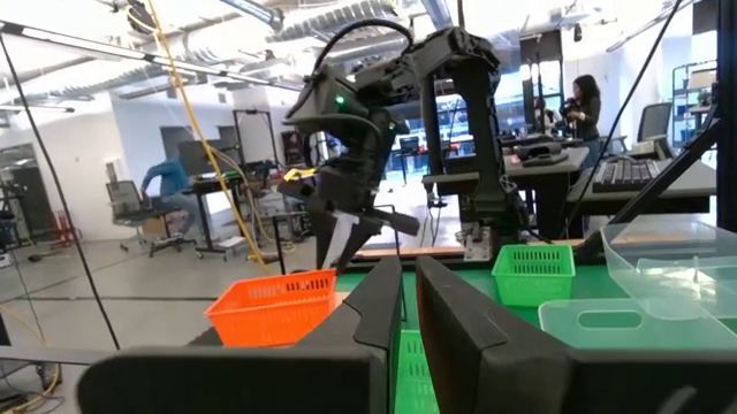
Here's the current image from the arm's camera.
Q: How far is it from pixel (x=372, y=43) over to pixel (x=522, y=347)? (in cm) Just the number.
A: 523.7
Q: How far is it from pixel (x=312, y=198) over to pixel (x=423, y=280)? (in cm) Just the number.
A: 37.2
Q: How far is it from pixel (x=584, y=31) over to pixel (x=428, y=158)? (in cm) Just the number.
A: 446.4
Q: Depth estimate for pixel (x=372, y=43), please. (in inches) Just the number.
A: 189.5
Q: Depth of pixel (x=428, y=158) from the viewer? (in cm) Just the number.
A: 124.2
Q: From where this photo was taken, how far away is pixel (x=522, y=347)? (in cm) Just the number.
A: 5.7
